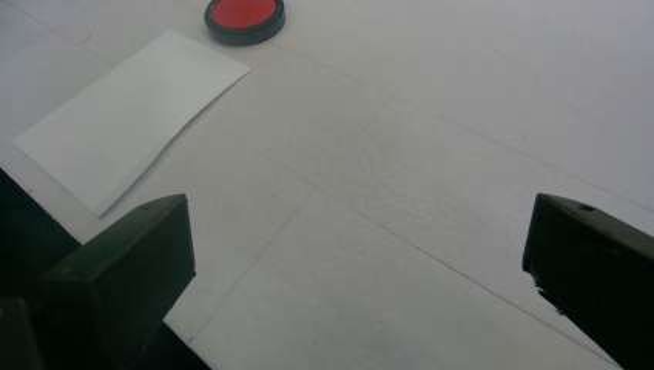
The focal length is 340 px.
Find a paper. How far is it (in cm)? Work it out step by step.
Location: (130, 116)
Edge pixels: (55, 180), (196, 42)
Size in pixels = √((196 − 55)² + (180 − 42)²) = 197 px
Actual size ≈ 15.1 cm
Depth = focal length × actual size ÷ size in pixels = 340 × 15.1 ÷ 197 = 26.1 cm
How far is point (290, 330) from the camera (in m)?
0.165
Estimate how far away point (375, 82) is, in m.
0.249
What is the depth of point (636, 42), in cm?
25.5
